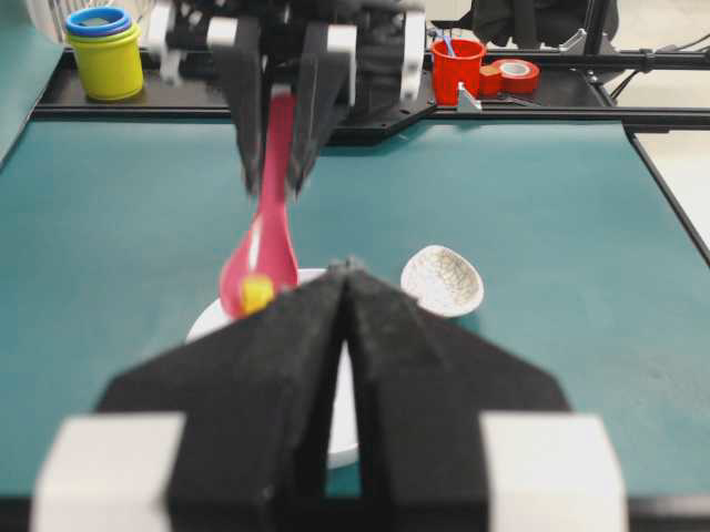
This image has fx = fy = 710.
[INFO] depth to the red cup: 79.1 centimeters
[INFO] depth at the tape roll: 83.4 centimeters
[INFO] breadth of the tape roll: 4.7 centimeters
